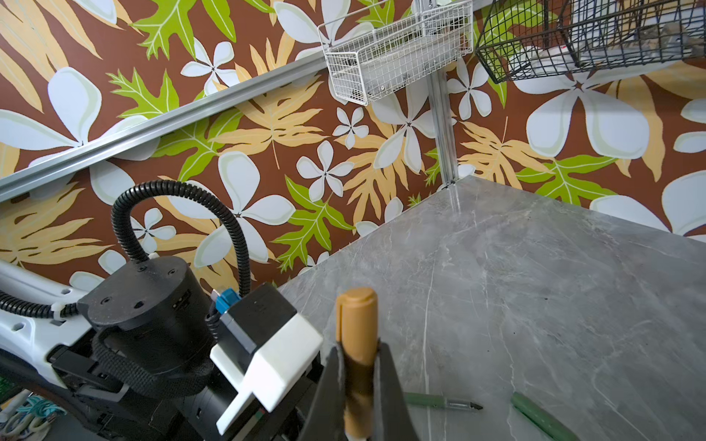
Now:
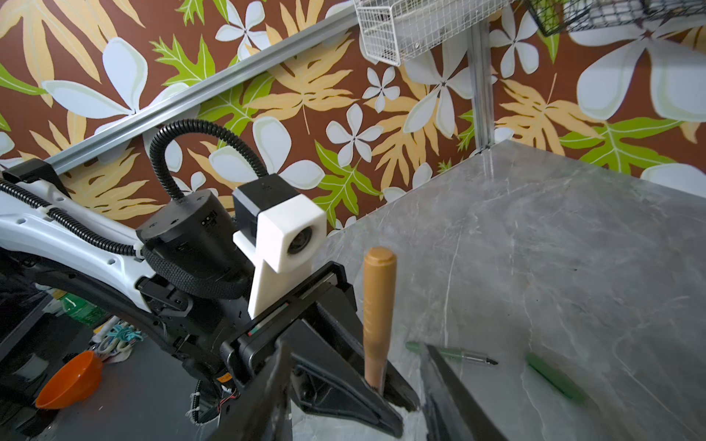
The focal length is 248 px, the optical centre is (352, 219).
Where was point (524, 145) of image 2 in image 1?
[485, 180]
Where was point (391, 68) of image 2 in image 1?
[359, 109]
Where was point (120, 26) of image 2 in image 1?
[73, 57]
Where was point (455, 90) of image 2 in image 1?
[419, 130]
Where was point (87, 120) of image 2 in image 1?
[21, 152]
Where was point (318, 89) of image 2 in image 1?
[288, 126]
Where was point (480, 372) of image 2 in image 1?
[465, 420]
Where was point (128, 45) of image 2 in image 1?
[80, 75]
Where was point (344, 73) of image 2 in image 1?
[314, 111]
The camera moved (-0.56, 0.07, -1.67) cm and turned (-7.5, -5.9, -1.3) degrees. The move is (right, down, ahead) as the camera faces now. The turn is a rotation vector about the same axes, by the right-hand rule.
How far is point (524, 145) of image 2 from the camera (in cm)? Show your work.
Match in image 1: (485, 180)
Lens distortion: small
With the camera's turn undone = (485, 180) rotated by (7.5, 5.9, 1.3) degrees = (526, 146)
Disparity in x = 526 - 524 = 2 px, too small to triangulate
Depth ≈ 64.2 cm
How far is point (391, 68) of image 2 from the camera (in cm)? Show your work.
Match in image 1: (359, 109)
Lens distortion: small, but non-square pixels can throw off triangulation
Depth ≈ 59.5 cm
